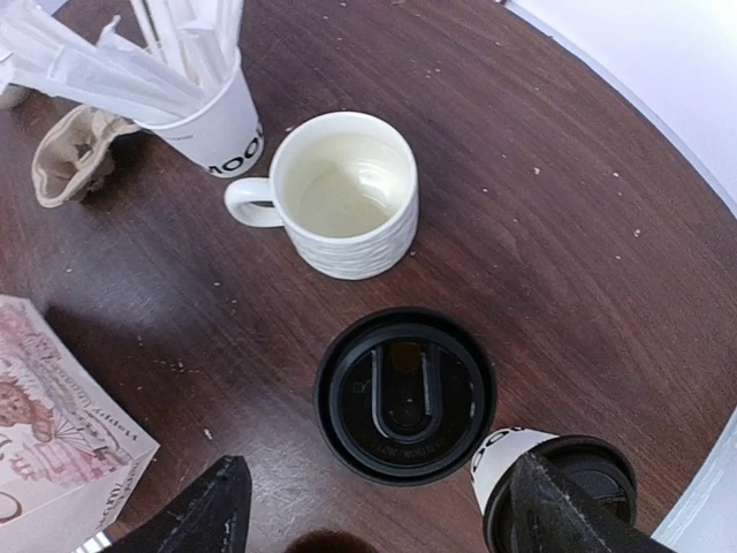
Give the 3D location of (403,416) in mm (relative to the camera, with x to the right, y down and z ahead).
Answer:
(13, 64, 168)

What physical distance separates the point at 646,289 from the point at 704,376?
112 millimetres

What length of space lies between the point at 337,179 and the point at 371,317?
159mm

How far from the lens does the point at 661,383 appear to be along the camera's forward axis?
0.903ft

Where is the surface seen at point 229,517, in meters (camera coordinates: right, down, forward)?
(-0.036, 0.061, 0.081)

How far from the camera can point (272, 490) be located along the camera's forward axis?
0.272m

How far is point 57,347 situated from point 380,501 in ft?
1.039

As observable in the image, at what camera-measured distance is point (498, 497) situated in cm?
16.6

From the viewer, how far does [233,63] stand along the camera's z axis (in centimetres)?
22.0

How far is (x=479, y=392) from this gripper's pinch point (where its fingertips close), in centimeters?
8.9

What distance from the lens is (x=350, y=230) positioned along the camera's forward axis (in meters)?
0.306

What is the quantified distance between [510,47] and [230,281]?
0.358 m

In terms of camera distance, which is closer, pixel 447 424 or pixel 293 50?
pixel 447 424

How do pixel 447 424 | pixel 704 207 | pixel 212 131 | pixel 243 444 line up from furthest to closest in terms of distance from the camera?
pixel 704 207 > pixel 243 444 > pixel 212 131 > pixel 447 424

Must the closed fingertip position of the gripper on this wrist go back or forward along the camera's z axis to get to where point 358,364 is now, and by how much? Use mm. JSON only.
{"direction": "forward", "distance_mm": 79}

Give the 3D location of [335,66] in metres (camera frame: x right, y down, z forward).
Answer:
(-0.038, -0.203, 0.346)

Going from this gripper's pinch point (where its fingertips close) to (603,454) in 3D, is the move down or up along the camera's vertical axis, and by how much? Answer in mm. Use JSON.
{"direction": "down", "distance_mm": 38}

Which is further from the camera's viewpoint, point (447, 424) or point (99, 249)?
point (99, 249)

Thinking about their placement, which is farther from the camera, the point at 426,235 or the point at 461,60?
the point at 461,60

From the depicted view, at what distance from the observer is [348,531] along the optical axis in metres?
0.264

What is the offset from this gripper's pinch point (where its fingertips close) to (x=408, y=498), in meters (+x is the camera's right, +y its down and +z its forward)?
(0.024, 0.119, 0.176)

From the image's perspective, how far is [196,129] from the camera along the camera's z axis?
23.0 centimetres

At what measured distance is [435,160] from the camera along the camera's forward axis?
321 mm

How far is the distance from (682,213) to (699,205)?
3.3cm

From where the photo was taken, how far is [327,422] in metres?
0.177

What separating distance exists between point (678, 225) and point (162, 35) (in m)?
0.474

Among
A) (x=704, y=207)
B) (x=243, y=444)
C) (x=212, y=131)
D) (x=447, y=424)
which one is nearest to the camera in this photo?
(x=447, y=424)
